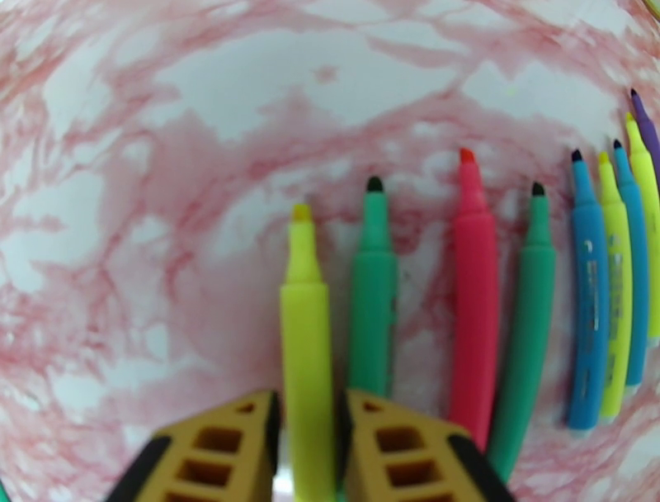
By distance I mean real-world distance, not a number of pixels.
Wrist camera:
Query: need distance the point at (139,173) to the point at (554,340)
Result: 183 mm
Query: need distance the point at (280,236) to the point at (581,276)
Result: 120 mm
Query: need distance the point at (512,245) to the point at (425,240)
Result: 36 mm
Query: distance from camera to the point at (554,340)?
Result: 105 mm
